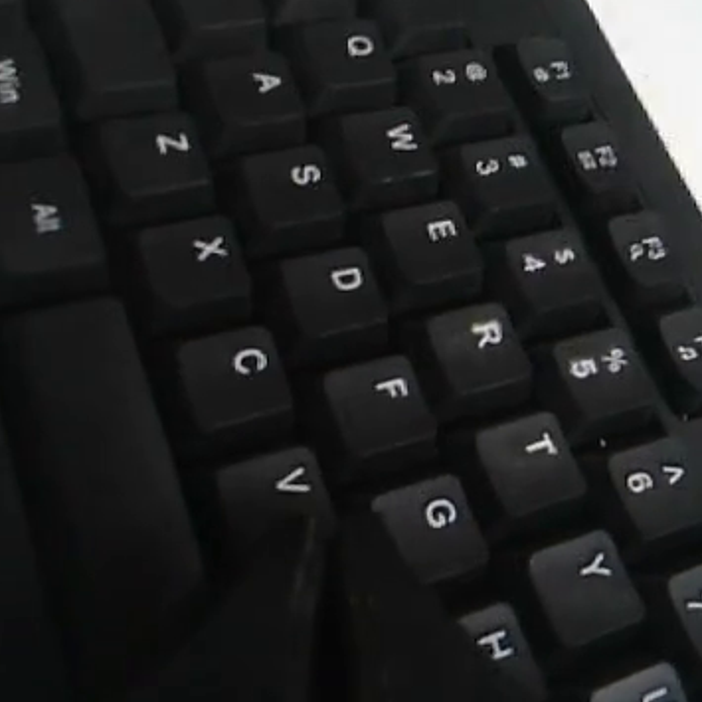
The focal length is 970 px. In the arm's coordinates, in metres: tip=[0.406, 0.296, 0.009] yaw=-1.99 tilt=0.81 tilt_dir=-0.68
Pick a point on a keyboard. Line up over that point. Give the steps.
Keyboard: at (218, 234)
Where the gripper would land: (315, 643)
Gap right in the picture ≈ -0.015 m
Gap up in the picture ≈ 0.059 m
Picture right, in the arm's axes = (cos(yaw), sin(yaw)) = (cos(-1.99), sin(-1.99)) = (-0.407, -0.913)
Picture up, in the arm's axes = (-sin(yaw), cos(yaw)) = (0.913, -0.407)
Move = gap right * picture right + gap up * picture up = -0.015 * (-0.407, -0.913) + 0.059 * (0.913, -0.407) = (0.060, -0.010) m
Goal = tip + move = (0.406, 0.296) + (0.060, -0.010) = (0.466, 0.286) m
Length of the move = sqrt(0.060^2 + (-0.010)^2) = 0.061 m
Already lined up (within 0.02 m)? 0.061 >= 0.02, so no
